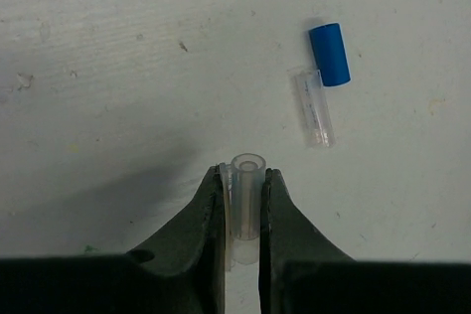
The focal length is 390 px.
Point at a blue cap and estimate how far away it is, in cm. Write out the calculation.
Pixel: (327, 45)
Edge pixels: (323, 25), (337, 85)
Apparent size = √((337 - 323)² + (85 - 25)²) = 62 px
Physical size ≈ 3.2 cm
Depth = focal length · physical size / apparent size = 390 · 3.2 / 62 = 20.1 cm
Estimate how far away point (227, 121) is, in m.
0.179
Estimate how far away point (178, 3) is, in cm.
16.3
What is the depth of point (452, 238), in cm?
29.3
